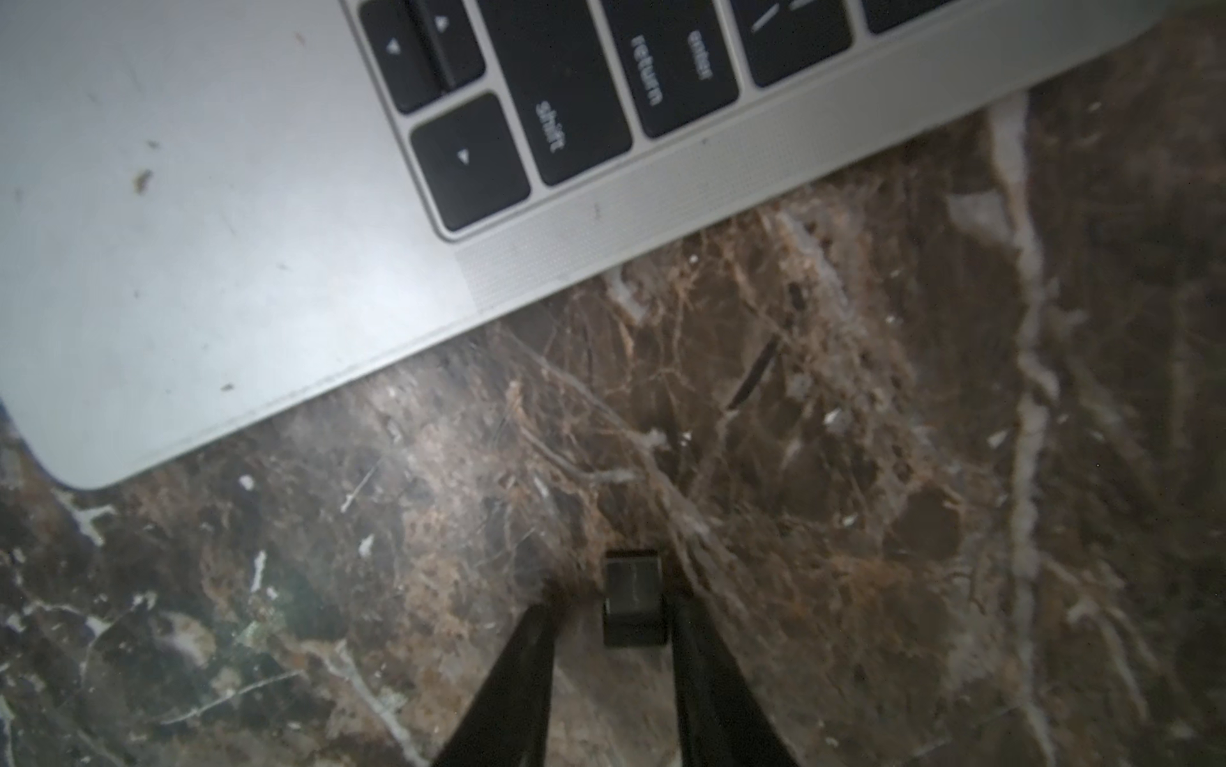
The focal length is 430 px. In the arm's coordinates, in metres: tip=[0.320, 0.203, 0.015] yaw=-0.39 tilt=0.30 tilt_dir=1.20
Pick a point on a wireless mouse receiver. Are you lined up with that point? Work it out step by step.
Wireless mouse receiver: at (633, 599)
Spot straight below the gripper: (613, 626)
Error right in the image ~ 0.005 m
Error up in the image ~ 0.007 m
Image right, in the arm's axes = (cos(yaw), sin(yaw)) = (cos(-0.39), sin(-0.39)) = (0.925, -0.380)
Image up, in the arm's axes = (-sin(yaw), cos(yaw)) = (0.380, 0.925)
Move = error right * image right + error up * image up = 0.005 * (0.925, -0.380) + 0.007 * (0.380, 0.925) = (0.007, 0.005) m
Target = tip + move = (0.320, 0.203) + (0.007, 0.005) = (0.327, 0.208) m
Distance to move = sqrt(0.007**2 + 0.005**2) = 0.009 m
Lined up (within 0.02 m)? 0.009 < 0.02, so yes
